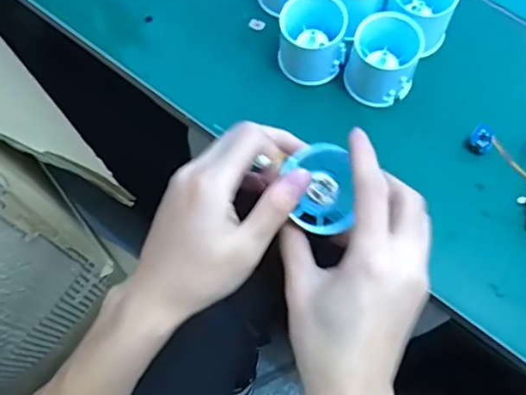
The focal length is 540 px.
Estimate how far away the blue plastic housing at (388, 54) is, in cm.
44.1
